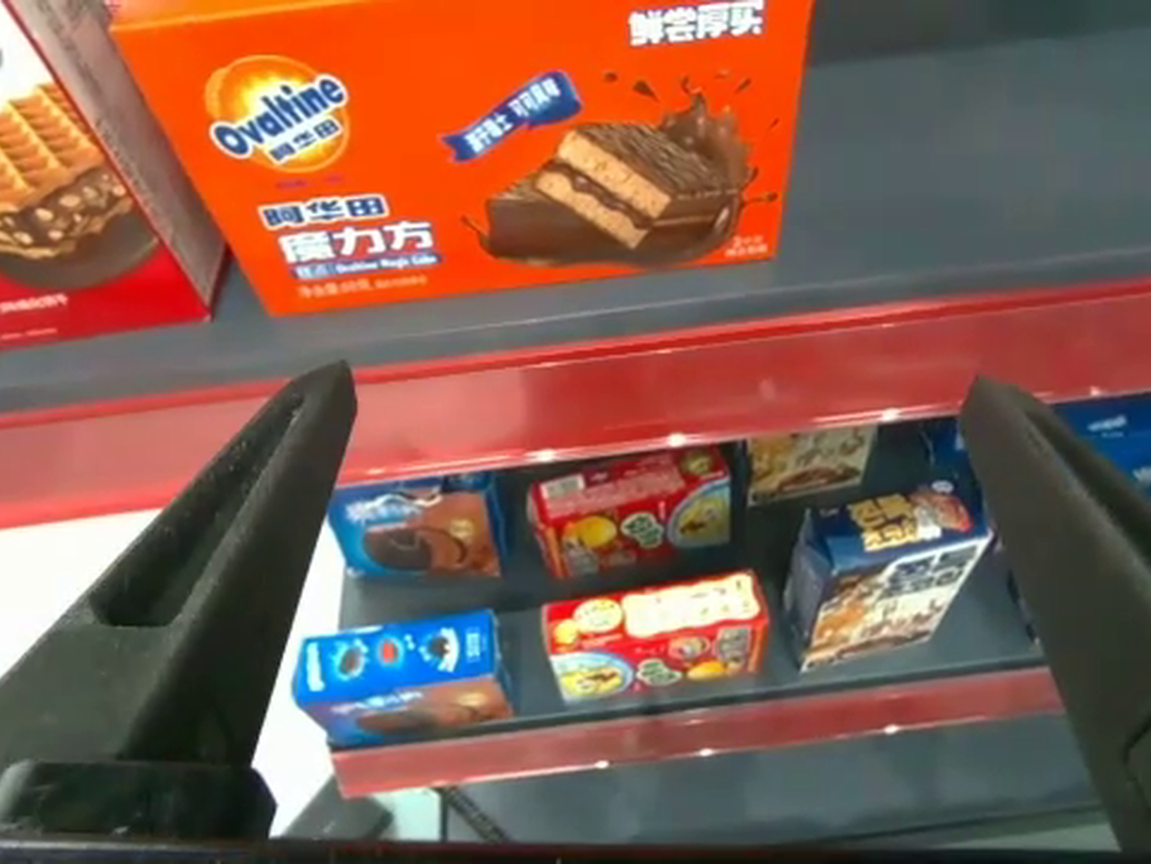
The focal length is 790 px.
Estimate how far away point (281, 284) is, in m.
0.260
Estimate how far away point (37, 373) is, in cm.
26.9
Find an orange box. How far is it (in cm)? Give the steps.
Position in the image: (437, 147)
Opposite edges: (181, 157), (790, 157)
Apparent size = 790 − 181 = 609 px
Physical size ≈ 17.2 cm
Distance = focal length × physical size / apparent size = 790 × 17.2 / 609 = 22.3 cm
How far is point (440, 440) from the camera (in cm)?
26.9
